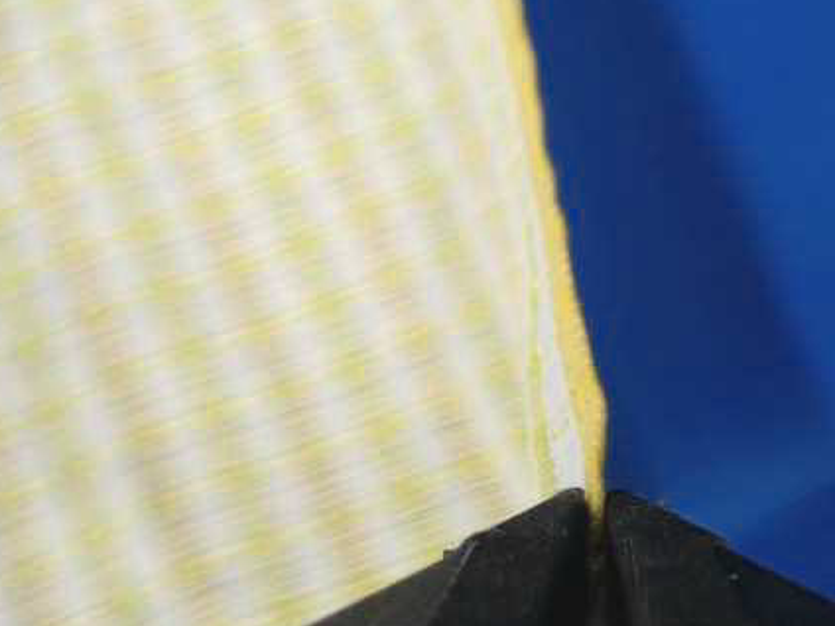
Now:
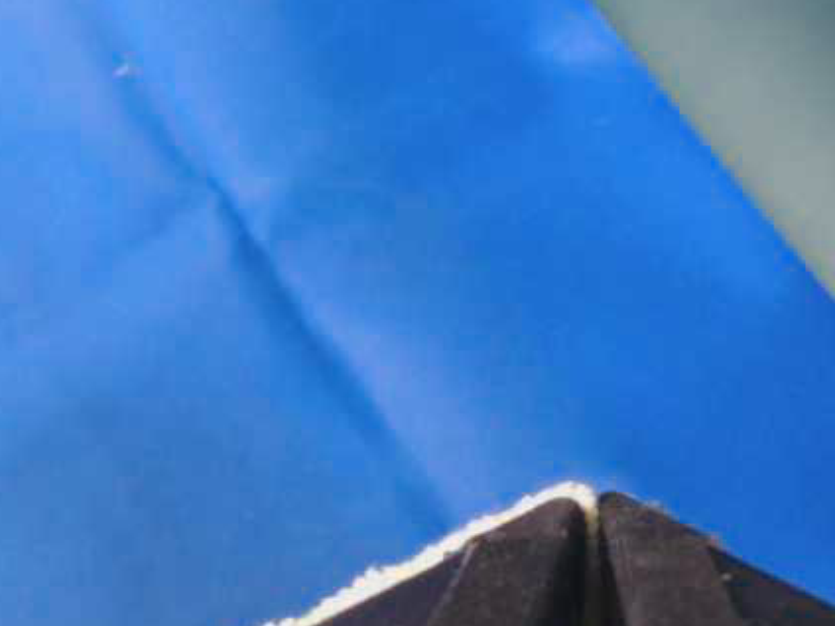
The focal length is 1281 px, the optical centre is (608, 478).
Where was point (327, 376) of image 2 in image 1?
out of view
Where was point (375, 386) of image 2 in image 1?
out of view
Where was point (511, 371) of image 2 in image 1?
out of view
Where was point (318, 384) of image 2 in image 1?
out of view
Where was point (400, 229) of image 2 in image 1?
out of view
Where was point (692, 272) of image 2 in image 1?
out of view
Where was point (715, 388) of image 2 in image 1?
out of view
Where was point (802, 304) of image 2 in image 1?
out of view
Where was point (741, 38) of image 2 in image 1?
out of view
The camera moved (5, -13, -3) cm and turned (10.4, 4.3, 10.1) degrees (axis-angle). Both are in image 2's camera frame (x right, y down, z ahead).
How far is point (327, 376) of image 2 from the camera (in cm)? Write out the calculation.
In image 1: out of view, so can't triangulate
Depth by eye ≈ 36.9 cm
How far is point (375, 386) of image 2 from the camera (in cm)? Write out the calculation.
In image 1: out of view, so can't triangulate
Depth by eye ≈ 36.6 cm
